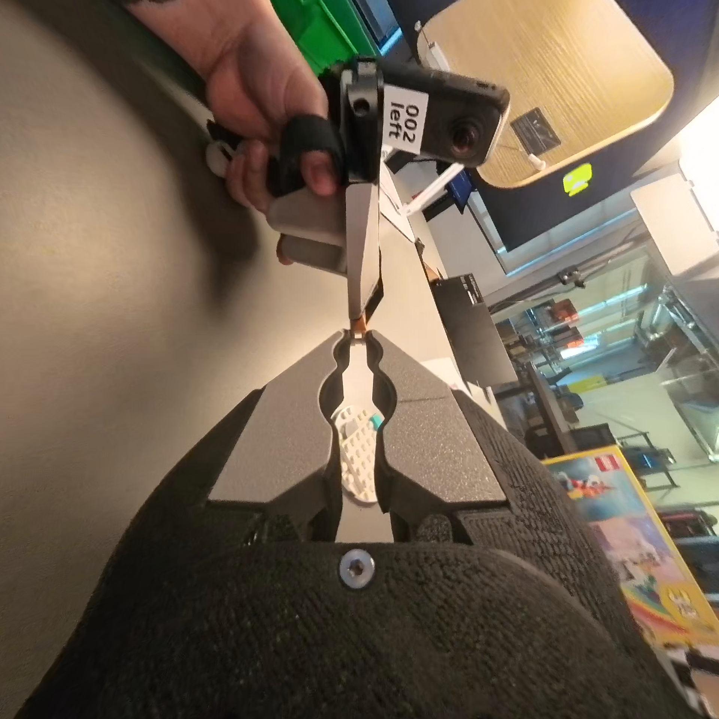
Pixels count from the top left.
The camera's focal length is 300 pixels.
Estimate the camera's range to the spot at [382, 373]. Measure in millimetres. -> 103mm
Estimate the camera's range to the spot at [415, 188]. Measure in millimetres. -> 3099mm
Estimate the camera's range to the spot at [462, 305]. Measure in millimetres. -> 623mm
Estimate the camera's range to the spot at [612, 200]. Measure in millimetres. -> 3929mm
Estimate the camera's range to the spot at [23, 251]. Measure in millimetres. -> 104mm
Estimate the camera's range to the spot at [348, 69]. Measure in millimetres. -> 187mm
